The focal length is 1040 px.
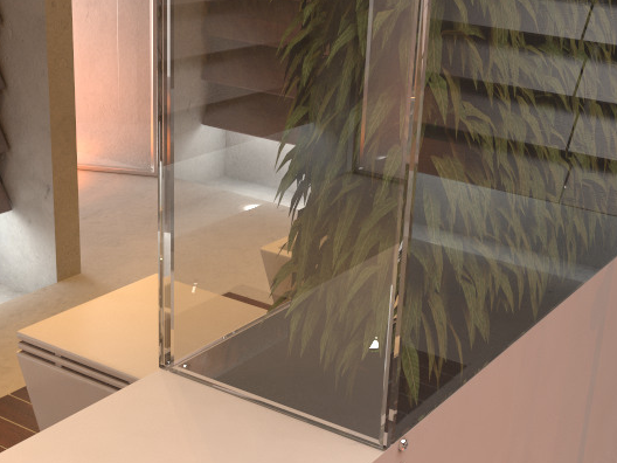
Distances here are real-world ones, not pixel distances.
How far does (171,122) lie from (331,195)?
9.4 inches

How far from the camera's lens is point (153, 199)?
13.3 feet

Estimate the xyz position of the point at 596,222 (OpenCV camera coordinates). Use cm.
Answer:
(49, -1, 174)

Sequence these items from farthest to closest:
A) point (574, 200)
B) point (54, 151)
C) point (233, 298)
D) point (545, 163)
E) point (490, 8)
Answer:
1. point (54, 151)
2. point (574, 200)
3. point (545, 163)
4. point (233, 298)
5. point (490, 8)

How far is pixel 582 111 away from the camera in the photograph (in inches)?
60.7

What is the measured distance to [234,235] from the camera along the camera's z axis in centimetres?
127

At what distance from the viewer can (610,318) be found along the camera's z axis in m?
1.97

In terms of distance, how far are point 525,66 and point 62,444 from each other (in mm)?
731

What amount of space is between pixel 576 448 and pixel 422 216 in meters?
1.01

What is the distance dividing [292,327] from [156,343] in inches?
23.2

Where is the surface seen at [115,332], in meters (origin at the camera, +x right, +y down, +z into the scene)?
(-0.33, 0.18, 1.82)

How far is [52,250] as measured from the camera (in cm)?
322

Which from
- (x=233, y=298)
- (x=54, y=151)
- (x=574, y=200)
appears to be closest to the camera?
(x=233, y=298)

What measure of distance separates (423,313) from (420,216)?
133 mm

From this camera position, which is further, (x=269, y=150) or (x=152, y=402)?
(x=152, y=402)

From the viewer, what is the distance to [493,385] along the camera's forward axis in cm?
149

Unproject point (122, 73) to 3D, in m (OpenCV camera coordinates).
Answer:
(-0.75, -0.64, 4.24)

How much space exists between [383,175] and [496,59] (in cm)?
23

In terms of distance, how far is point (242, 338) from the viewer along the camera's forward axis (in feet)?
4.27

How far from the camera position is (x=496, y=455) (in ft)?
5.16

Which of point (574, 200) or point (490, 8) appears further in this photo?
point (574, 200)

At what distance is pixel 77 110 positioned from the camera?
14.2 ft

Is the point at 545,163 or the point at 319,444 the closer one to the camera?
the point at 319,444
